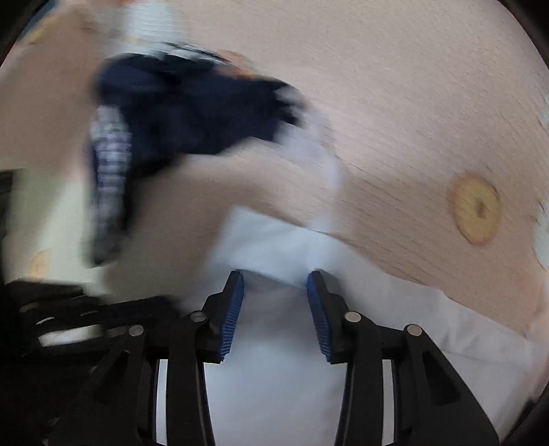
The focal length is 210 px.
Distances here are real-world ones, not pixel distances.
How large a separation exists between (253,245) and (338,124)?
0.384 ft

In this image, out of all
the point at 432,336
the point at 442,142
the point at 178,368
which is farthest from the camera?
the point at 442,142

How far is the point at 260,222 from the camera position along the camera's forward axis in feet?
0.434

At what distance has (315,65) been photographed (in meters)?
0.160

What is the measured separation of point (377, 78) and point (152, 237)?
0.763ft

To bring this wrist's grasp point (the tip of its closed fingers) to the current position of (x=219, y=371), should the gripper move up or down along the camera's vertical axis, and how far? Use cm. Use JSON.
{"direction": "down", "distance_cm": 4.7}

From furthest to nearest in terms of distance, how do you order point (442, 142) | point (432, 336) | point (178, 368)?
1. point (442, 142)
2. point (432, 336)
3. point (178, 368)

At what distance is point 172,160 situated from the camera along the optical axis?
0.522ft

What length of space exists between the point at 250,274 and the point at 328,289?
0.151 ft

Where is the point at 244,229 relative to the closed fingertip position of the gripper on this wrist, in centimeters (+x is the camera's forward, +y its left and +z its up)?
(0.3, 2.0, 3.6)

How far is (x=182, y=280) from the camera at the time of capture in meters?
0.123

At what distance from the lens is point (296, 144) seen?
0.498 ft

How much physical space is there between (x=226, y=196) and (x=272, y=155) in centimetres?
4.7

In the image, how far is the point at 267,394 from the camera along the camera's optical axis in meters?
0.093

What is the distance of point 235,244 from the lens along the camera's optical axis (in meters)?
0.129

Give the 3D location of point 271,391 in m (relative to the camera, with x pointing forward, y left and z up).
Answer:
(0.094, 0.001, -0.092)

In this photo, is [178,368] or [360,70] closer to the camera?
[178,368]

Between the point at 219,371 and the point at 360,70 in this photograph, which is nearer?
the point at 219,371

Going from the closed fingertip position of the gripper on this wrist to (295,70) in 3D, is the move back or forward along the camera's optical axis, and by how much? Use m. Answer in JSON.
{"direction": "forward", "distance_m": 0.035}

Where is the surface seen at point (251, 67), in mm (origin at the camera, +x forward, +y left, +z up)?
(171, 23, 167)

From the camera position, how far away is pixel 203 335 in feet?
0.228

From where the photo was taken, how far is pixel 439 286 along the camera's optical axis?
0.340 ft

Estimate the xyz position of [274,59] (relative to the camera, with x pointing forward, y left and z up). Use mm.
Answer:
(171, -1, 179)

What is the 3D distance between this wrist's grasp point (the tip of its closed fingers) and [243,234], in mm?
39

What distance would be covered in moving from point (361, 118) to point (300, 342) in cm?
17.2

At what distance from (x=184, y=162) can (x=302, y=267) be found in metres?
0.126
